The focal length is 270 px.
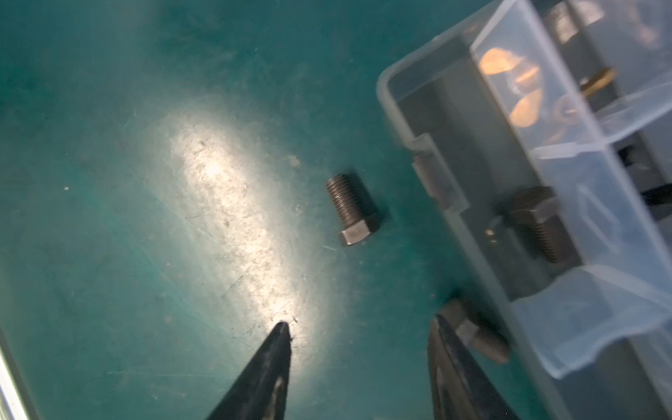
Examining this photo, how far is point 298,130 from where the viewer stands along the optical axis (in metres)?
0.183

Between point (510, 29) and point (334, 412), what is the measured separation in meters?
0.236

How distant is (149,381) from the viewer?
211 millimetres

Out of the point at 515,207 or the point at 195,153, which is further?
the point at 195,153

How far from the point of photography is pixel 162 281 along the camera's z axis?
20.4 centimetres

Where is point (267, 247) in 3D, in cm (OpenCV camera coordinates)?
(-4.7, 2.3, 19.2)

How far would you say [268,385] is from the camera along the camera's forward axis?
76 millimetres

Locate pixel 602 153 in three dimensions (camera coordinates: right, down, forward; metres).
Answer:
(0.116, -0.023, 0.112)

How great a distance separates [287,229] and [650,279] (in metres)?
0.191

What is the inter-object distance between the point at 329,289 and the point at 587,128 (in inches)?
6.34

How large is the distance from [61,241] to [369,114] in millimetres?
244

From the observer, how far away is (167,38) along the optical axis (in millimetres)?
190

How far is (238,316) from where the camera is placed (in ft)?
0.650

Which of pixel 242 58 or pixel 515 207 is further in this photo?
pixel 242 58

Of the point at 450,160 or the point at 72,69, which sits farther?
the point at 72,69

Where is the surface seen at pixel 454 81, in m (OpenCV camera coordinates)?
(0.076, -0.077, 0.167)

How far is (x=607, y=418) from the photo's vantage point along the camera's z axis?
0.171m

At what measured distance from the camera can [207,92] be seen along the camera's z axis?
0.621 feet

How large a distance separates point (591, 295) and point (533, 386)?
0.071 metres

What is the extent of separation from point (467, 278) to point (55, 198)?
0.302 m

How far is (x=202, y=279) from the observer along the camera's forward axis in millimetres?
200
